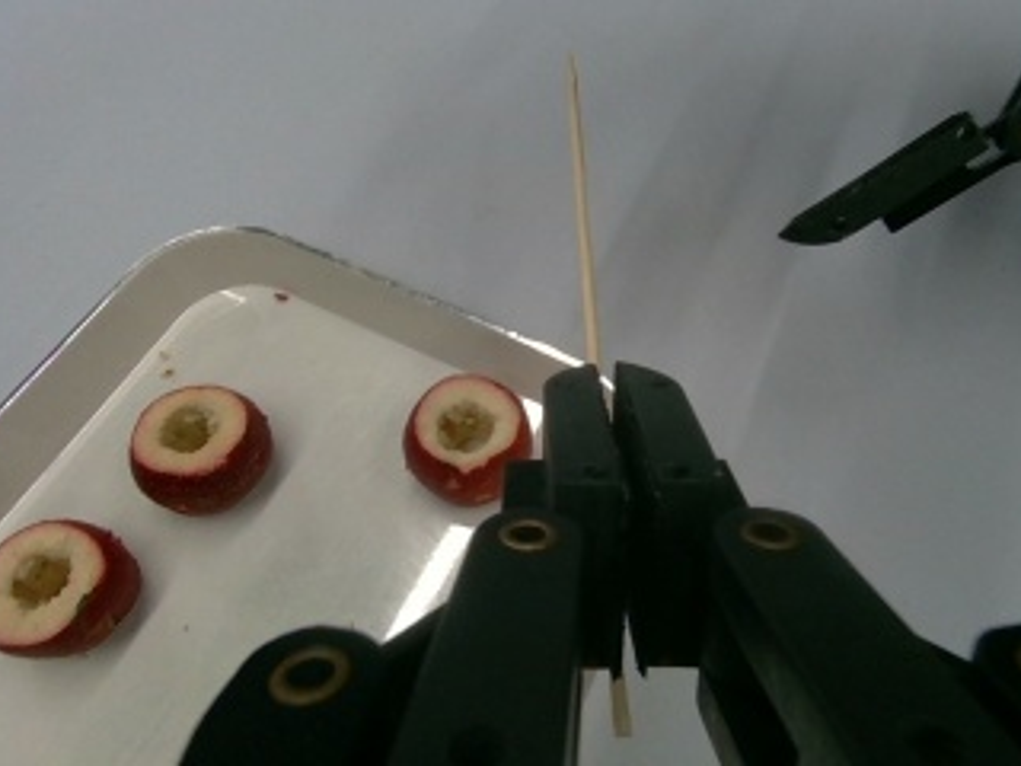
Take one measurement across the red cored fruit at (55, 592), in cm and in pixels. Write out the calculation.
Real size ≈ 2.8 cm
Opposite edges: (55, 521), (55, 655)
Apparent size = 655 − 521 = 134 px
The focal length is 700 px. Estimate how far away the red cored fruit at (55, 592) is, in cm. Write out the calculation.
Depth = focal length × real size / apparent size = 700 × 2.8 / 134 = 14.6 cm
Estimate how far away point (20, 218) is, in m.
0.220
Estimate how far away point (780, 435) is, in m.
0.185
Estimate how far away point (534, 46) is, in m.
0.260
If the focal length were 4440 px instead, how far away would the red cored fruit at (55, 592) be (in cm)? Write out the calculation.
Depth = focal length × real size / apparent size = 4440 × 2.8 / 134 = 92.8 cm
